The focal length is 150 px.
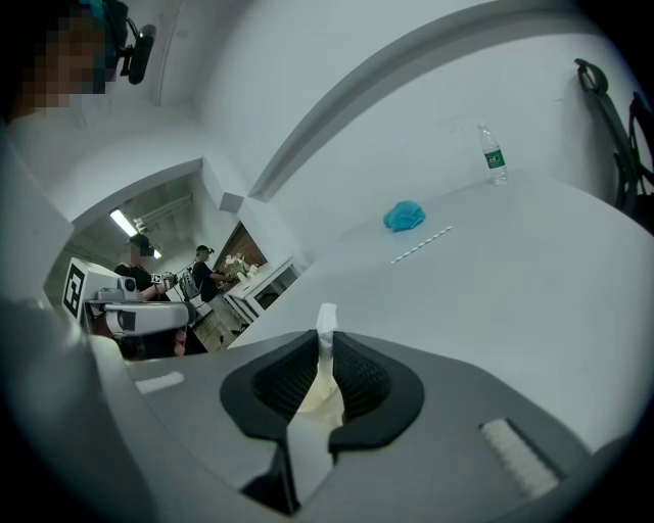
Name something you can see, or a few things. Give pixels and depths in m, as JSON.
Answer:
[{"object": "thin white straw", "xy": [417, 247], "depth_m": 0.366}]

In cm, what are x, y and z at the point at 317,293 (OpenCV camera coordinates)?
(-3.1, 10.7, 46.2)

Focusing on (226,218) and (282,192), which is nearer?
(282,192)

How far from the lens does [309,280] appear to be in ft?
1.97

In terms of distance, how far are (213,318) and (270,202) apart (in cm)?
369.4

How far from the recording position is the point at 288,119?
0.76 m

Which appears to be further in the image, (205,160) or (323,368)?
(205,160)

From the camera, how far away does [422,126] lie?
560 millimetres

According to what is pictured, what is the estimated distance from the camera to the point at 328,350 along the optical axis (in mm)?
98

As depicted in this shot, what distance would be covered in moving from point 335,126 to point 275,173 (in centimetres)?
69.1

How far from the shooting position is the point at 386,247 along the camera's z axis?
474mm

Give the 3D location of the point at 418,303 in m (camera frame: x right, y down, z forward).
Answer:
(0.148, 0.074, 0.226)

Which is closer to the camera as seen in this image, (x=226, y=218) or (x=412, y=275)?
(x=412, y=275)

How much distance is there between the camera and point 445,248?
0.972 ft

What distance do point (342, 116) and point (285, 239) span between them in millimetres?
1217

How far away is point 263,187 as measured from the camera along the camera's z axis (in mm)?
1421

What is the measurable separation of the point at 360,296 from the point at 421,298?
0.444 ft

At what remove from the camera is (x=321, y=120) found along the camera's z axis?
2.584 feet
